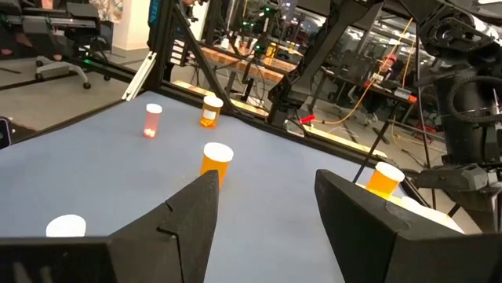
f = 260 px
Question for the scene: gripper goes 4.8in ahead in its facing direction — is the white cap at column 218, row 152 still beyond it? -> Yes.
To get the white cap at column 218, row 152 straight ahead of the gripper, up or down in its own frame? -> It's down in the gripper's frame.
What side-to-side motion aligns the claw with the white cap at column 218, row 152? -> Estimate: 2.3in to the left.
